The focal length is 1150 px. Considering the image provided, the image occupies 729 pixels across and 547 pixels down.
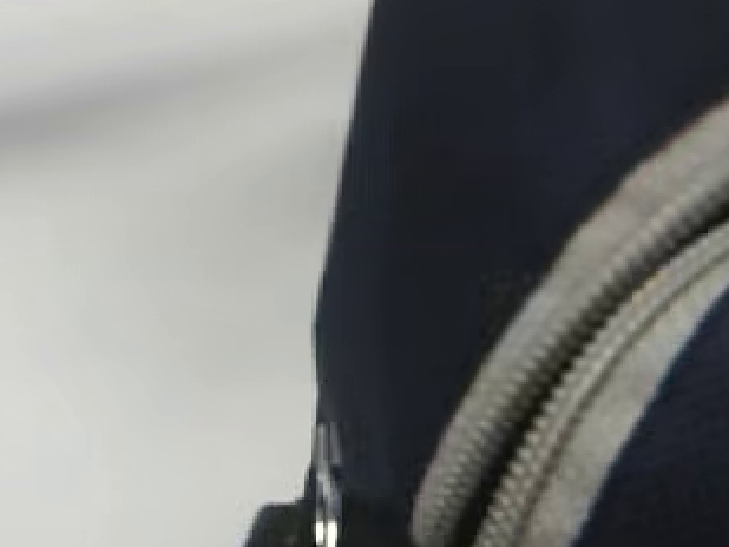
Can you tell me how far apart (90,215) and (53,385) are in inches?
3.81

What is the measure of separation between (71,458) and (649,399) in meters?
0.259

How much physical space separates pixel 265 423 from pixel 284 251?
0.090 metres

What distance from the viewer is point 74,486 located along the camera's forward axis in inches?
12.94

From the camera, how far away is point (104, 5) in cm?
60.1

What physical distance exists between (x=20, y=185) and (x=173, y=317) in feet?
0.371

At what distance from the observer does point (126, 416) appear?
1.156ft

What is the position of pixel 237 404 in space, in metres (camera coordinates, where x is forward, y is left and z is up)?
(0.355, 0.039, -0.040)

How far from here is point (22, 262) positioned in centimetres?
41.8

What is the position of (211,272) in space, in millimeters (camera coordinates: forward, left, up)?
(410, 54, 0)

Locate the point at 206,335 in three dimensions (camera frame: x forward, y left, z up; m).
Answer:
(0.382, 0.053, -0.021)

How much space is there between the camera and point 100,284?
0.407 meters

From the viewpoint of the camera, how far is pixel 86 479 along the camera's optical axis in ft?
1.086

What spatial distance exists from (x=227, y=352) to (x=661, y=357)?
0.276m

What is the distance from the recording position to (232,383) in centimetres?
36.3

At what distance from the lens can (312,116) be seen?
50.1 cm

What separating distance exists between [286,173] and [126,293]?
9.4 cm

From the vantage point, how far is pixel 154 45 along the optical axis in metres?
0.561
